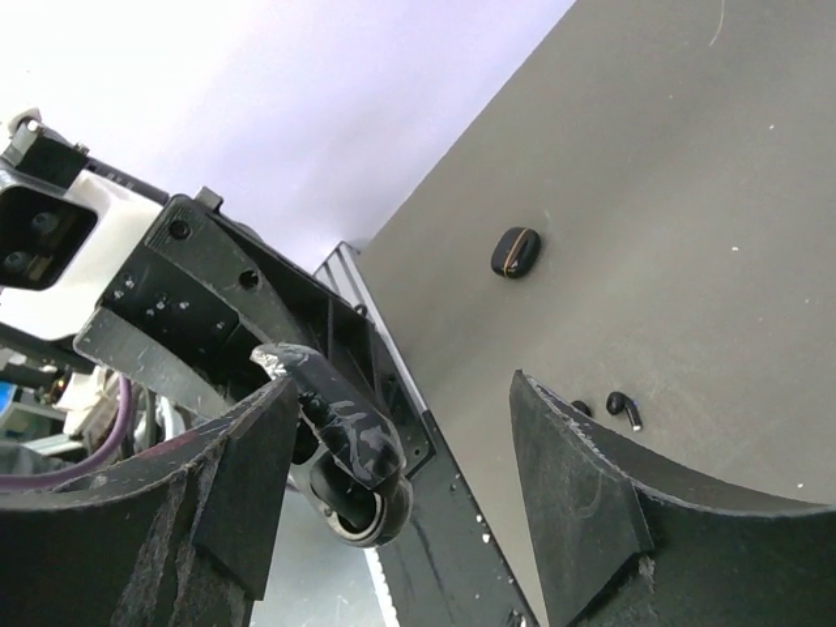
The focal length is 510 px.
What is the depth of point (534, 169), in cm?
55.9
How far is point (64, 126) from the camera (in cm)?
57.6
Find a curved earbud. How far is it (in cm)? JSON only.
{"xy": [619, 404], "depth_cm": 37.6}
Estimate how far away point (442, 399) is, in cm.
51.4
